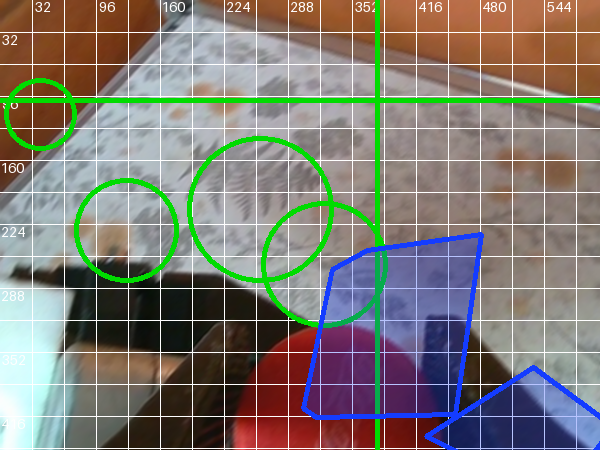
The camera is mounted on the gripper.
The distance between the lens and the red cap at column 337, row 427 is 73 mm.
